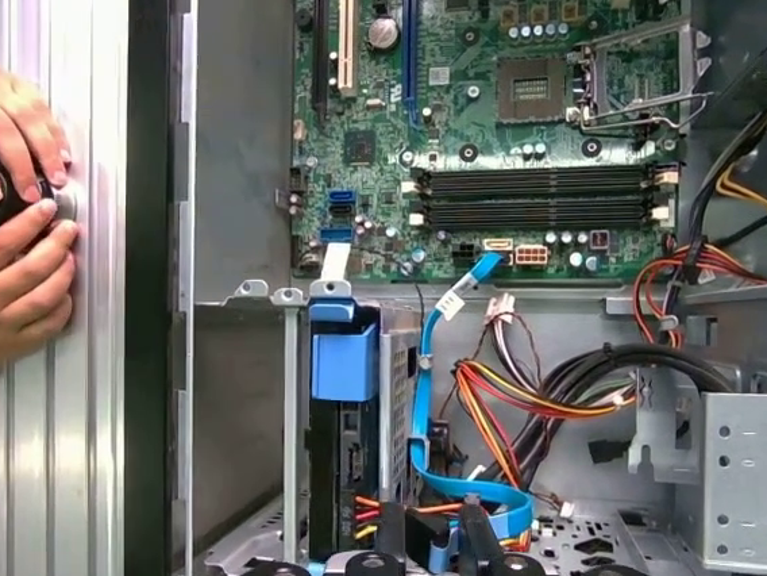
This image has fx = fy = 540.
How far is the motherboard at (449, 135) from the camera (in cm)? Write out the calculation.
Physical span: about 24.1 cm
Endpoints: (293, 135), (682, 135)
Apparent span = 682 - 293 = 389 px
Depth = focal length * physical span / apparent span = 540 * 24.1 / 389 = 33.5 cm
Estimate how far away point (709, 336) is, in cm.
27.2
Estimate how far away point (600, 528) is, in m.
0.318
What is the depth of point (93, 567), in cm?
41.9
